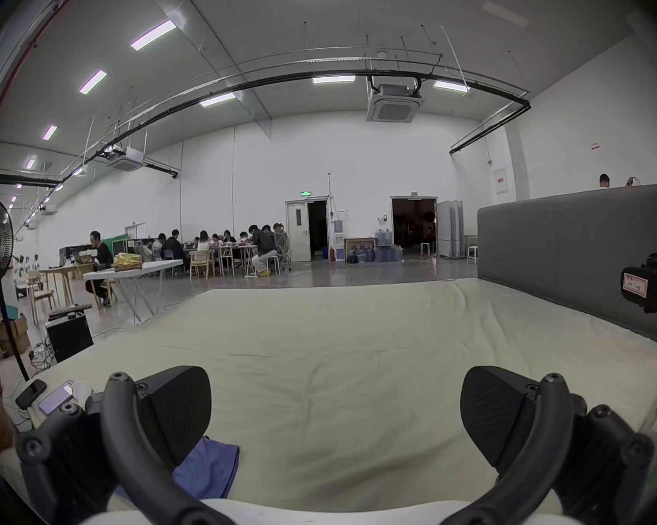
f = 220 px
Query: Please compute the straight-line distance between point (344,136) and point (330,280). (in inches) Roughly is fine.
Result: 207
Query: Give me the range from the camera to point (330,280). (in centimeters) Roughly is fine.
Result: 447
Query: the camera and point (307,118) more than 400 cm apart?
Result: Yep.
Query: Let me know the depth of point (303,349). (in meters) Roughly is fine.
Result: 0.64
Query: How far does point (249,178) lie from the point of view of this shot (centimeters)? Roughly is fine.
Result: 718
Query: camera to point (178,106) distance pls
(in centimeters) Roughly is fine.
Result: 306
